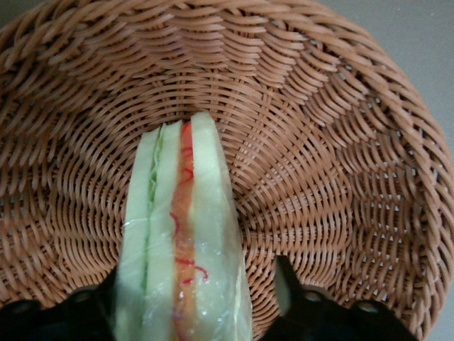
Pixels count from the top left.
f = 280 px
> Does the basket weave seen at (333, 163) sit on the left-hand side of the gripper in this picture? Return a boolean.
False
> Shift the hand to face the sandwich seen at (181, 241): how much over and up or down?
Left: 0.9 cm, up: 3.0 cm
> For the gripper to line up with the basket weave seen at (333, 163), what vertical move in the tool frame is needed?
Up: 5.6 cm
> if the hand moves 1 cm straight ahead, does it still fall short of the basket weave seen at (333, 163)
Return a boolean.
True
